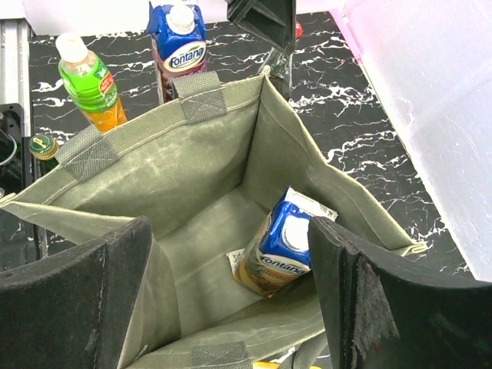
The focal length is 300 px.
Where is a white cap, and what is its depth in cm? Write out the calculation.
Location: (72, 49)
Edge pixels: (64, 33), (78, 61)
Span in pixels = √((78 - 64)² + (61 - 33)²) = 31 px
True span ≈ 3.6 cm
Distance = focal length × true span / span in pixels = 300 × 3.6 / 31 = 34.8 cm
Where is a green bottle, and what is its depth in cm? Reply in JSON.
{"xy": [43, 146], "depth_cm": 33.3}
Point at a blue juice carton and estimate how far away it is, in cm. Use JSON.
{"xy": [174, 27], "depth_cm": 37.6}
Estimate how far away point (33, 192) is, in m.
0.224
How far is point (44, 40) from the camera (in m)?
0.618
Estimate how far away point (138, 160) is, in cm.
28.2
